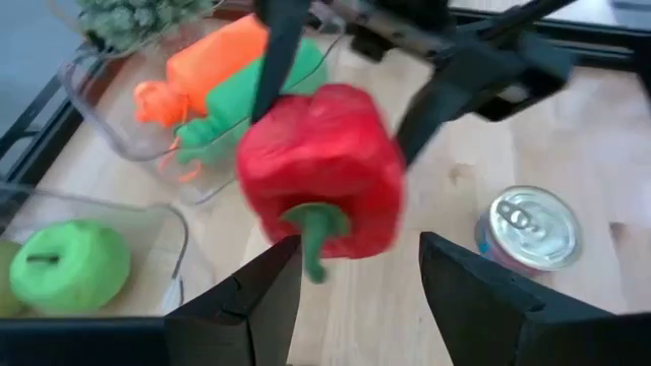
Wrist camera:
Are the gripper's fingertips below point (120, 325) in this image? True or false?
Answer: False.
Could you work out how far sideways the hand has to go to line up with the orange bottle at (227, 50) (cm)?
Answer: Left by 12.4 cm.
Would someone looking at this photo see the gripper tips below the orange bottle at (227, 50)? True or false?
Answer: True.
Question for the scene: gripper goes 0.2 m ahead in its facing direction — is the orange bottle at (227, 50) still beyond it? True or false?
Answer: True.
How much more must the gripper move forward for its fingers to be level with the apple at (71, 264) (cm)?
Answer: 11.7 cm.
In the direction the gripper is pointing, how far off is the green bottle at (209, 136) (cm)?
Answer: 23.3 cm.
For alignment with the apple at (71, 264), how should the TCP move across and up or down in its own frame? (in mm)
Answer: Left by 207 mm, down by 86 mm.
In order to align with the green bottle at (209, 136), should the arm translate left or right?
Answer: Left.
